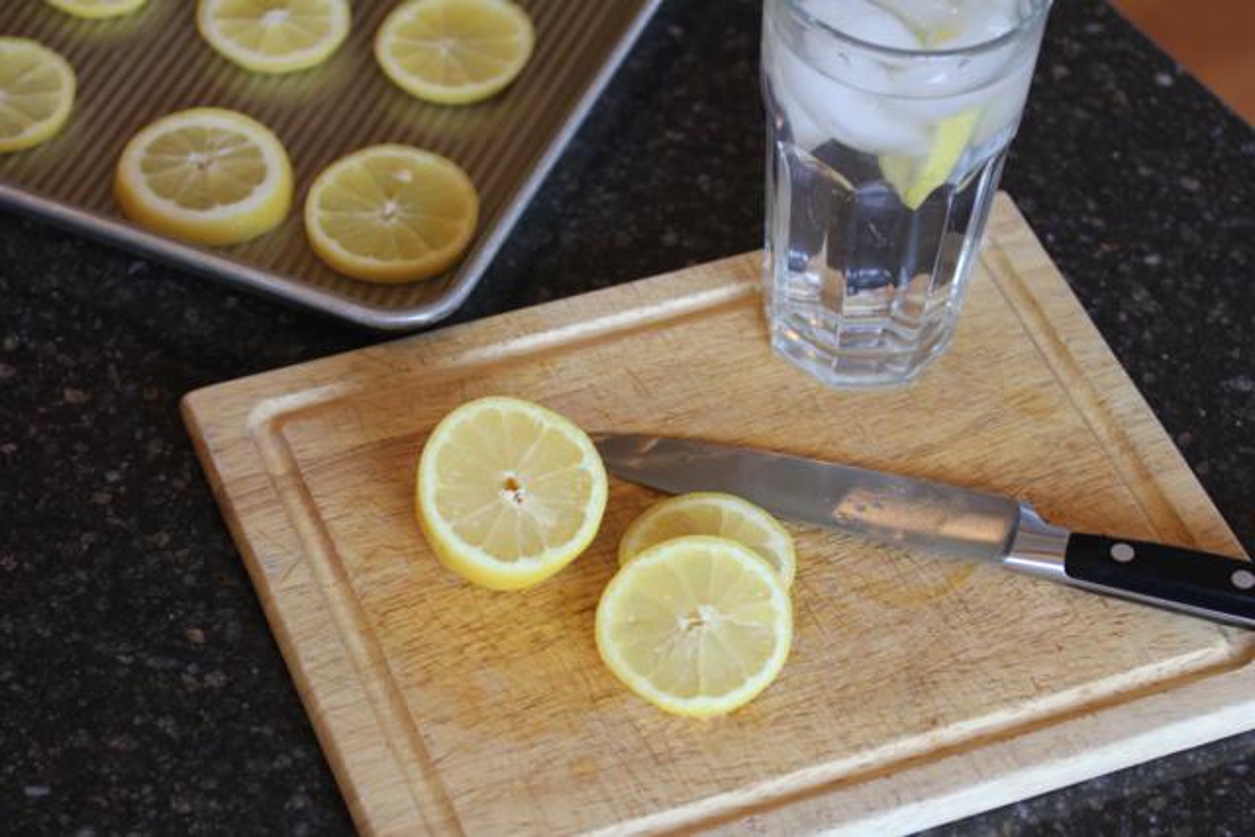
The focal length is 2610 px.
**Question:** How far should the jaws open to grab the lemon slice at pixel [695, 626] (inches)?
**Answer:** 2.2in.

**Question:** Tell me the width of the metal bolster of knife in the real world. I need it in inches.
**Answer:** 0.8in.

